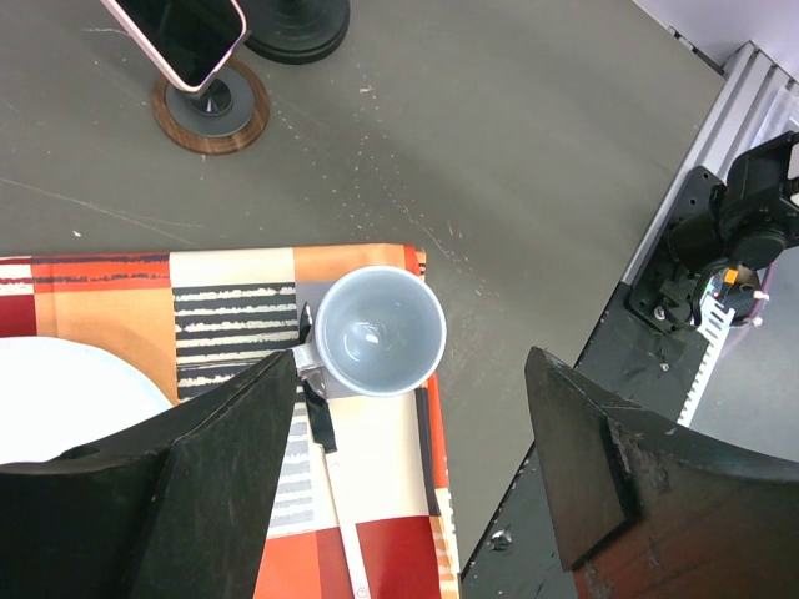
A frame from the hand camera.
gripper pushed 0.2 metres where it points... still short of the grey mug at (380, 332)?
No
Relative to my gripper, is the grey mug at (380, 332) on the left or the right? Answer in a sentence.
In the photo, the grey mug at (380, 332) is found to the left of the gripper.
